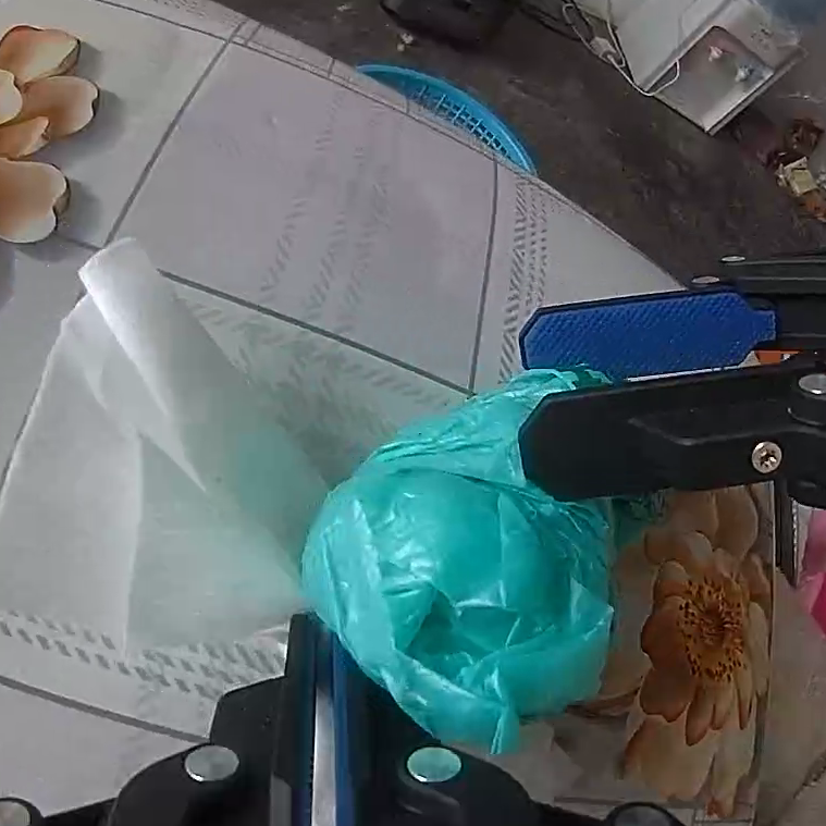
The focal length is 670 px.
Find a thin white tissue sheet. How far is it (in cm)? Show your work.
Position in the image: (155, 513)
Opposite edges: (121, 643), (216, 345)
Span in the image = √((216 − 121)² + (643 − 345)²) = 313 px
True span ≈ 6.3 cm
Distance = focal length × true span / span in the image = 670 × 6.3 / 313 = 13.5 cm
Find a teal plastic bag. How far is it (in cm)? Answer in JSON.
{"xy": [464, 587], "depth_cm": 10.0}
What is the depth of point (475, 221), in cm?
19.6
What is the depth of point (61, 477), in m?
0.131
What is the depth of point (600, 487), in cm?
10.8
